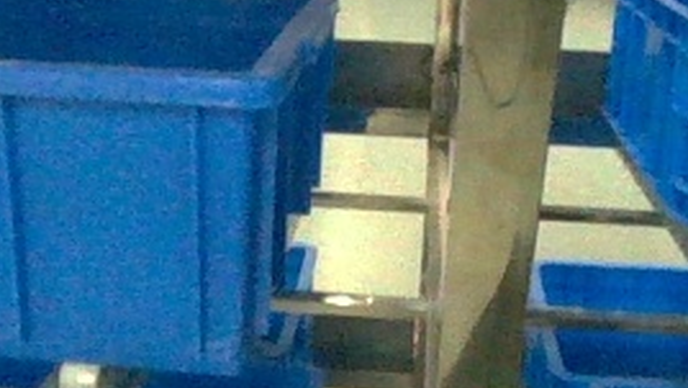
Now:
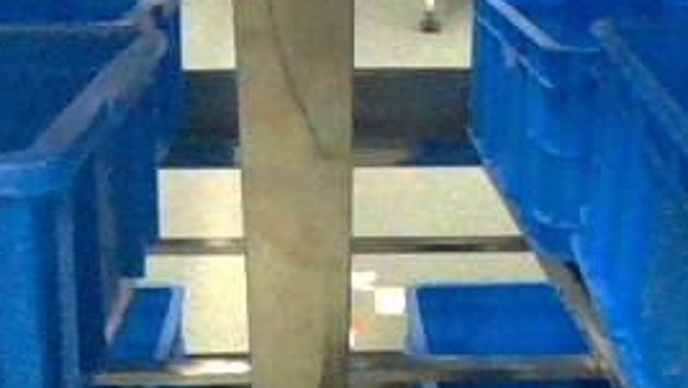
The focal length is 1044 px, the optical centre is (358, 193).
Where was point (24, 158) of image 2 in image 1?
[249, 76]
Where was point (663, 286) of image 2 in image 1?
out of view
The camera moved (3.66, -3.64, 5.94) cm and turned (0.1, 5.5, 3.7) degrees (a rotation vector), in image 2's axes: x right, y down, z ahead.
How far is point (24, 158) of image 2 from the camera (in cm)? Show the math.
Same point in image 1: (249, 76)
Lens distortion: small
Without the rotation = (249, 76) rotated by (-0.1, -5.5, -3.7) degrees = (139, 87)
Disparity in x = 139 - 24 = 115 px
Pixels from centre = 139 - 358 = -219 px
Depth = (focal length * move right - pixels from centre * move ahead) / disparity = (1044 * 3.66 - (-219) * 5.94) / 115 = (3821.04 - (-1300.86)) / 115 = 5121.9 / 115 = 44.5 cm
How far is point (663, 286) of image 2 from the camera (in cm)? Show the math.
Same point in image 1: out of view, so can't triangulate
Depth by eye ≈ 53.9 cm
